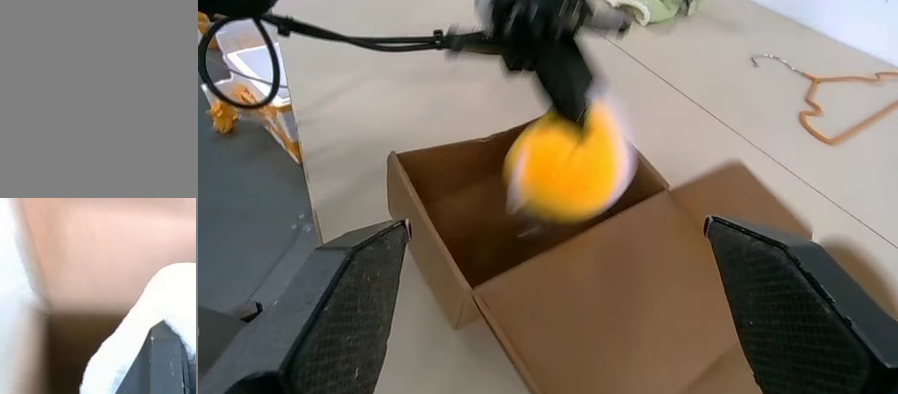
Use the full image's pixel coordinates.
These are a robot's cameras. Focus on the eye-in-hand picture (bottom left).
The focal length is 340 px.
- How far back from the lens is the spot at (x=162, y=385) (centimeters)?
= 6.2
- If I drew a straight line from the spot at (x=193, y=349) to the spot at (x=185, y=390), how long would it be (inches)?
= 0.6
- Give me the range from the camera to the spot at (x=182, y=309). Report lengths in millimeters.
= 81
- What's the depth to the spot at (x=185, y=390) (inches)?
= 2.4
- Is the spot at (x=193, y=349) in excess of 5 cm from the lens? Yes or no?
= yes
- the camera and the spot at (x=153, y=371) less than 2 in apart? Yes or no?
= no
